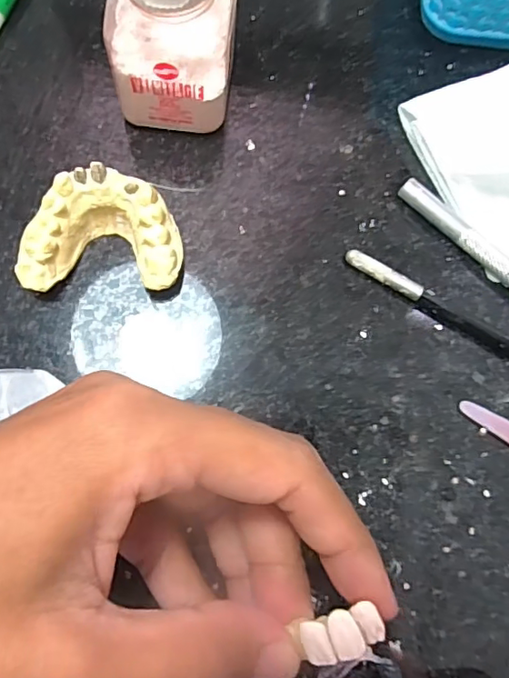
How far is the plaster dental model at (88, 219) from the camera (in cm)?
18.8
